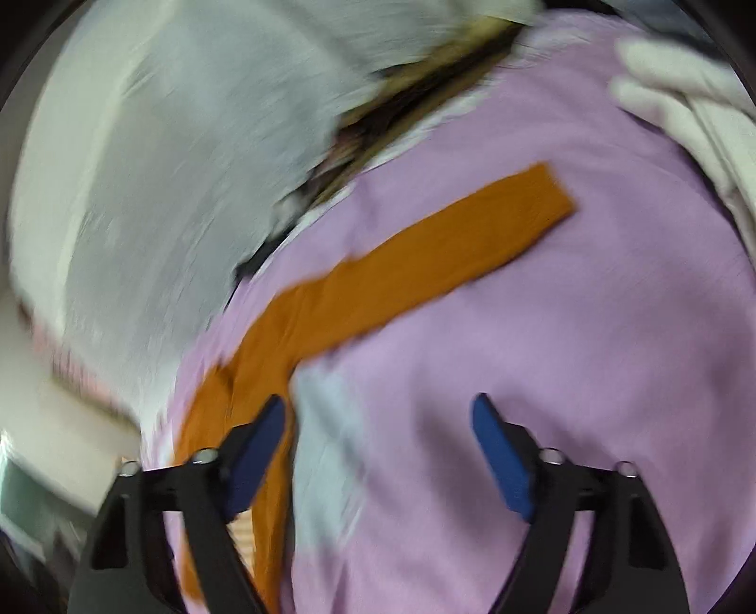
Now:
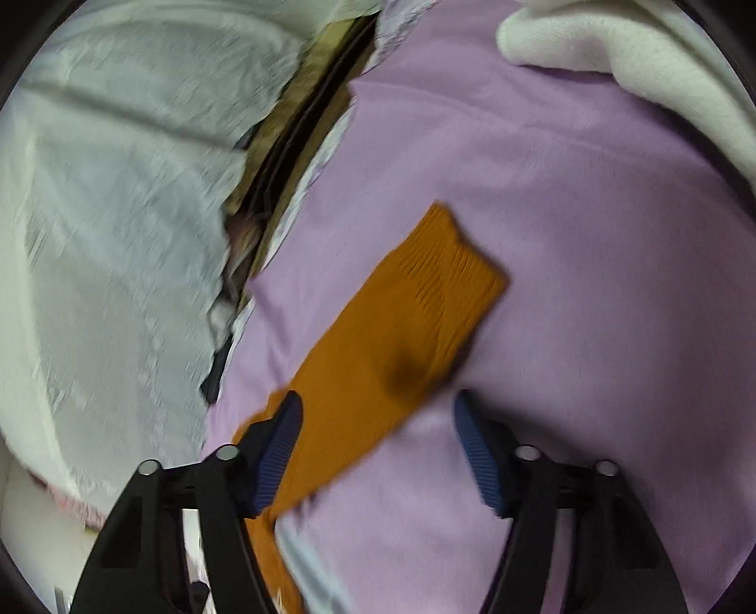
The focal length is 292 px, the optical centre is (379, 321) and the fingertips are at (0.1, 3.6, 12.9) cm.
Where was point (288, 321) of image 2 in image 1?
[383, 209]
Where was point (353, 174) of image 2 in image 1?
[482, 128]
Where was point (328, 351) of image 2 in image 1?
[419, 231]
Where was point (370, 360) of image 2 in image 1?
[460, 241]
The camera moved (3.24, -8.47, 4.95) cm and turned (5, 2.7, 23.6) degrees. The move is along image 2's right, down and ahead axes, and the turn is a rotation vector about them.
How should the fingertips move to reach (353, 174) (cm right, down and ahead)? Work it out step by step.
Match in image 1: (482, 128)
Lens distortion: too large to triangulate
Depth ≈ 21.2 cm
Right of the camera ≈ -2.1 cm
Down from the camera ≈ -11.8 cm
From the fingertips = (right, down, depth) - fingertips = (-2.1, -11.8, 21.2) - (0.1, 3.6, 12.9) = (-2.2, -15.4, 8.3) cm
Is that point where the fingertips would close? no
